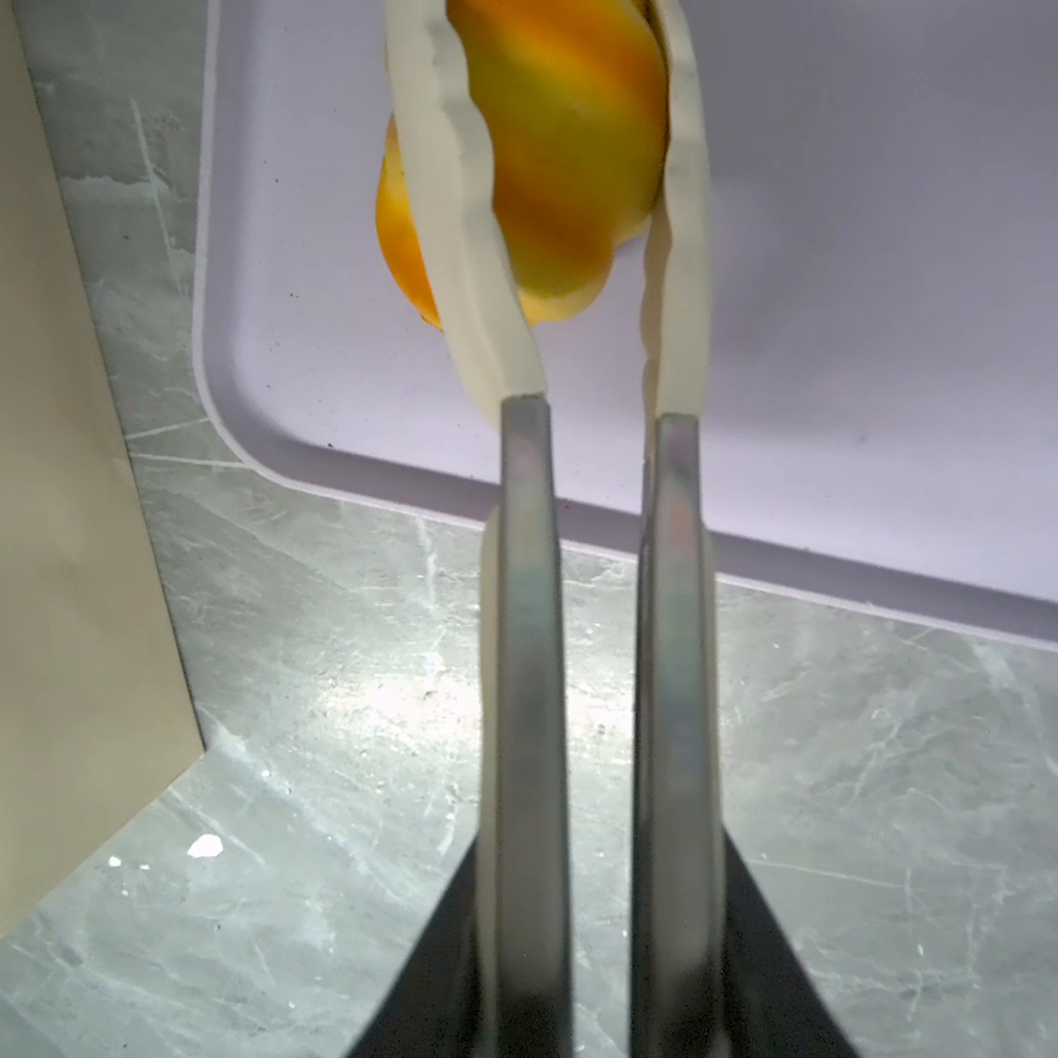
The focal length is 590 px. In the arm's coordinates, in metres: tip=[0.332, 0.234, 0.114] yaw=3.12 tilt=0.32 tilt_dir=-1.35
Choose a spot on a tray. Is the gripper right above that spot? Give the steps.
Tray: pixel (1054, 424)
Where the gripper would land: (614, 626)
Error right in the image ≈ 0.128 m
Error up in the image ≈ 0.060 m
Image right, in the arm's axes = (cos(yaw), sin(yaw)) = (cos(3.12), sin(3.12)) = (-1.000, 0.022)
Image up, in the arm's axes = (-sin(yaw), cos(yaw)) = (-0.022, -1.000)
Move = error right × image right + error up × image up = 0.128 × (-1.000, 0.022) + 0.060 × (-0.022, -1.000) = (-0.129, -0.057) m
Target = tip + move = (0.332, 0.234) + (-0.129, -0.057) = (0.203, 0.177) m
Length of the move = √((-0.129)² + (-0.057)²) = 0.141 m
Lined up (within 0.02 m)? 0.141 ≥ 0.02, so no
